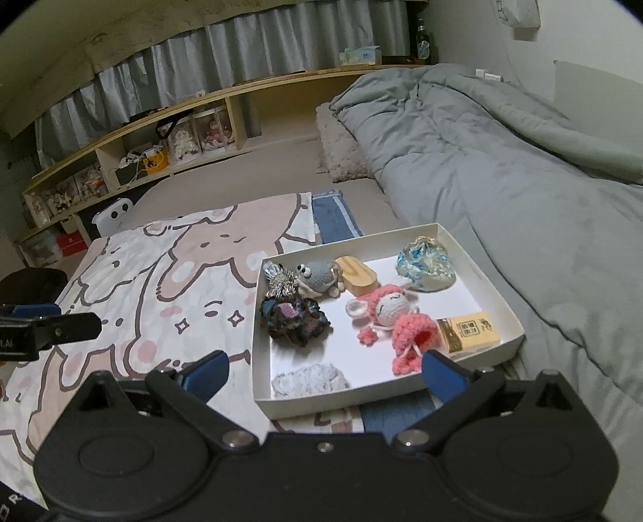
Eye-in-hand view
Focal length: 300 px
Is distance camera to pixel (82, 270) smaller than 300 mm?
Answer: no
distance pixel (433, 211) and pixel (260, 383)
Answer: 416 mm
depth from camera for pixel (131, 319)
Answer: 475 mm
